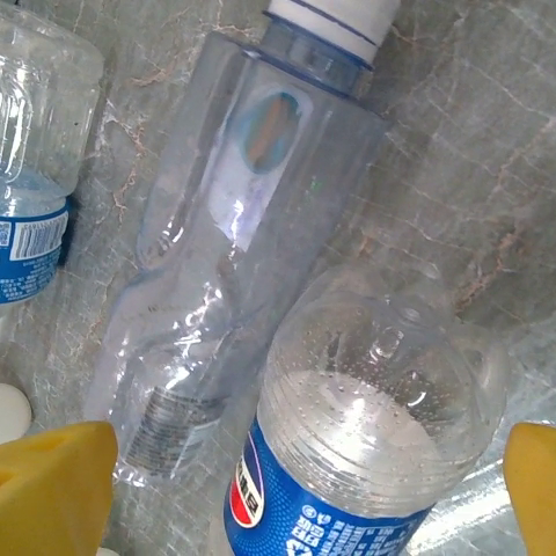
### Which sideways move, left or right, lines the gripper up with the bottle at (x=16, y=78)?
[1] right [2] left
[2] left

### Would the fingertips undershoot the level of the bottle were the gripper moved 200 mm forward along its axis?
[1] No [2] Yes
[1] No

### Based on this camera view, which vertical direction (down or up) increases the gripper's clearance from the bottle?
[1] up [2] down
[2] down

